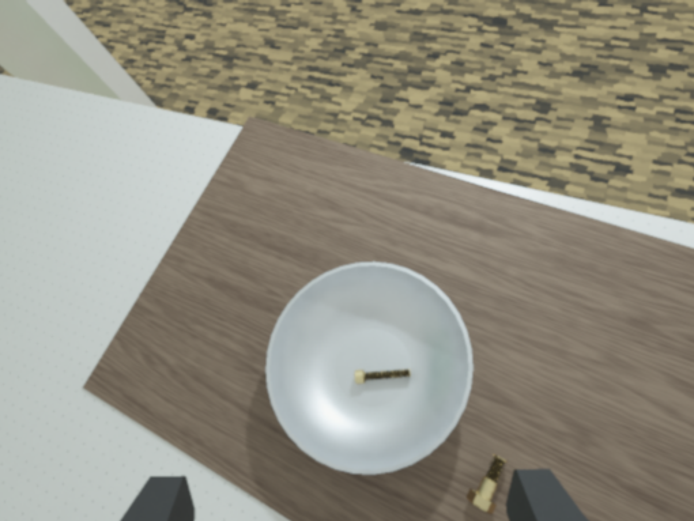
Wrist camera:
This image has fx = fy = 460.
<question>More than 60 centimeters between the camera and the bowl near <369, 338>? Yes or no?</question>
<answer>No.</answer>
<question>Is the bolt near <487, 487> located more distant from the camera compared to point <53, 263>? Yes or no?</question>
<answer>No.</answer>
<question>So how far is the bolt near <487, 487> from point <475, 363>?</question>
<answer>Approximately 9.6 centimeters.</answer>
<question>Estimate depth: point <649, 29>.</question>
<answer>Approximately 147.4 centimeters.</answer>
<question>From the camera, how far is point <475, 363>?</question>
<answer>Approximately 39.3 centimeters.</answer>
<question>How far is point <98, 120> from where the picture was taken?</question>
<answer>Approximately 60.3 centimeters.</answer>
